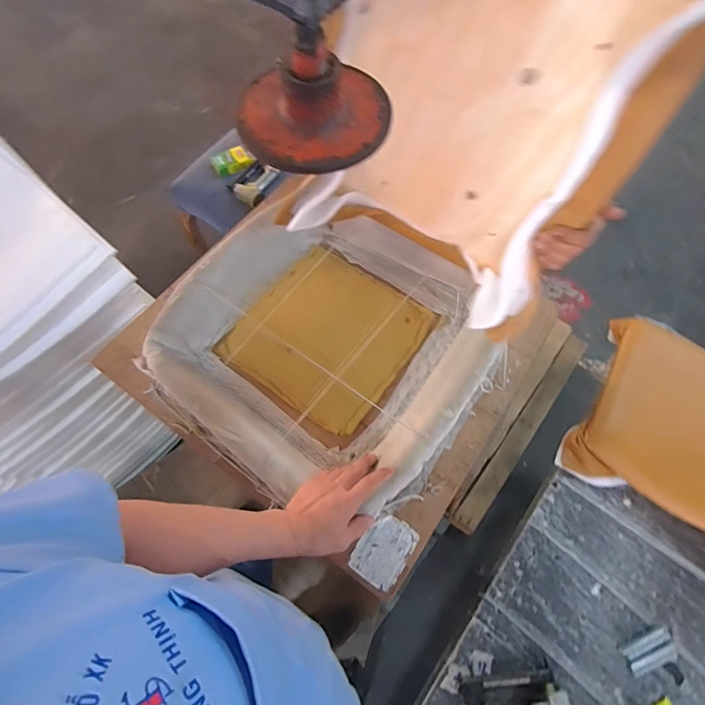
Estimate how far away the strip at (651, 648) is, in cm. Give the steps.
Endpoints: (625, 662), (674, 641)
Physical size ≈ 10.6 cm
Size in the image = √((674 − 625)² + (662 − 641)²) = 53 px
Focal length ≈ 420 px
Depth = focal length × physical size / size in the image = 420 × 10.6 / 53 = 84.0 cm
